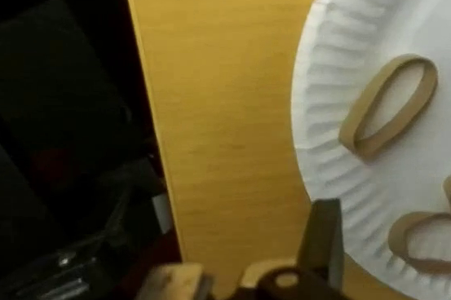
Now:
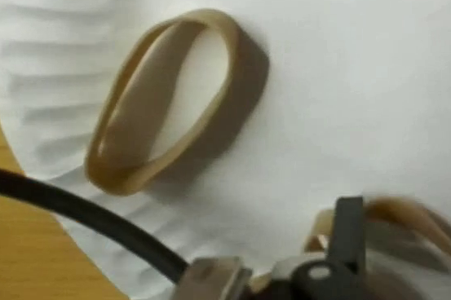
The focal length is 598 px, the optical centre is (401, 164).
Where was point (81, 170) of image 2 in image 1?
[333, 141]
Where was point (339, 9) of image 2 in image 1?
out of view
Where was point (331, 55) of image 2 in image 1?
out of view
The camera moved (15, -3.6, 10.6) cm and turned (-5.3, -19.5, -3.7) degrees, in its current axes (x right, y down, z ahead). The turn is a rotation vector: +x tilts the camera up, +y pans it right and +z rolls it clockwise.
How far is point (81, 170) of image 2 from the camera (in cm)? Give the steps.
Match in image 1: (333, 141)
Lens distortion: small
Corrected for the turn = (333, 141) rotated by (5.3, 19.5, 3.7) degrees = (543, 86)
Disparity in x = 543 − 81 = 462 px
Pixels from centre = 543 − 401 = 142 px
Depth = (focal length × move right − pixels from centre × move ahead) ÷ disparity = (598 × 15 − 142 × 10.6) ÷ 462 = (8970 − 1505.2) ÷ 462 = 7464.8 ÷ 462 = 16.2 cm
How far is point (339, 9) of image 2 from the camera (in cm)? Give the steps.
Match in image 1: out of view, so can't triangulate
Estimated depth ≈ 14.3 cm
